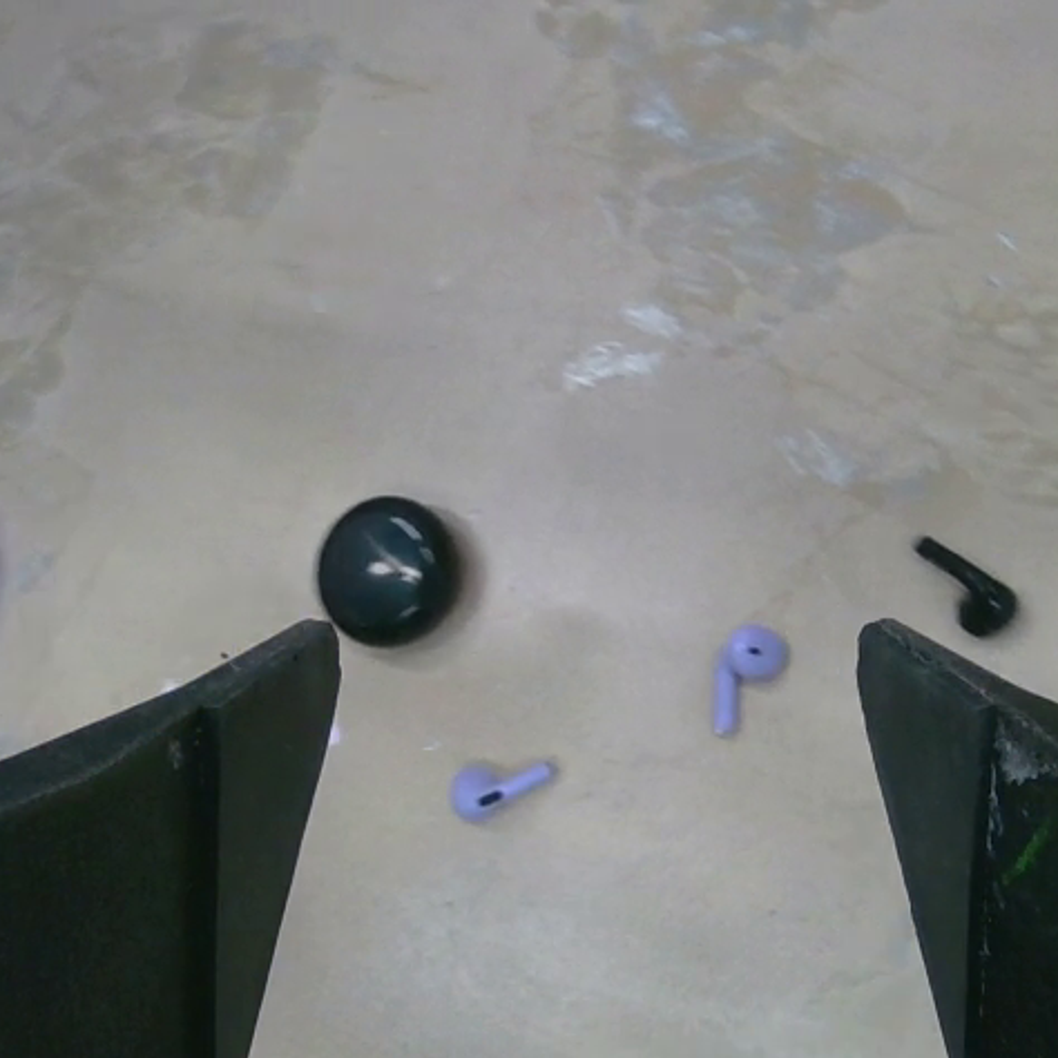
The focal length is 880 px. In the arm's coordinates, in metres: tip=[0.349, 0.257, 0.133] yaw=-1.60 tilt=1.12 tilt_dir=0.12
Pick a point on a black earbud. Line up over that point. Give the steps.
Black earbud: at (987, 603)
Spot straight below the gripper: (717, 677)
Offset right in the picture ≈ 0.075 m
Offset up in the picture ≈ 0.017 m
Picture right, in the arm's axes = (cos(yaw), sin(yaw)) = (cos(-1.60), sin(-1.60)) = (-0.029, -1.000)
Picture up, in the arm's axes = (-sin(yaw), cos(yaw)) = (1.000, -0.029)
Move = offset right * picture right + offset up * picture up = 0.075 * (-0.029, -1.000) + 0.017 * (1.000, -0.029) = (0.015, -0.075) m
Target = tip + move = (0.349, 0.257) + (0.015, -0.075) = (0.364, 0.182) m
Distance to move = sqrt(0.015^2 + (-0.075)^2) = 0.076 m
Lined up to begin with (within 0.02 m)? 0.076 >= 0.02, so no
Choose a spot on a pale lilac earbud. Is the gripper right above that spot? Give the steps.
Pale lilac earbud: at (755, 652)
Spot straight below the gripper: (717, 677)
Offset right in the picture ≈ 0.012 m
Offset up in the picture ≈ 0.006 m
Picture right, in the arm's axes = (cos(yaw), sin(yaw)) = (cos(-1.60), sin(-1.60)) = (-0.029, -1.000)
Picture up, in the arm's axes = (-sin(yaw), cos(yaw)) = (1.000, -0.029)
Move = offset right * picture right + offset up * picture up = 0.012 * (-0.029, -1.000) + 0.006 * (1.000, -0.029) = (0.006, -0.012) m
Target = tip + move = (0.349, 0.257) + (0.006, -0.012) = (0.355, 0.245) m
Distance to move = sqrt(0.006^2 + (-0.012)^2) = 0.013 m
Lined up (within 0.02 m)? 0.013 < 0.02, so yes
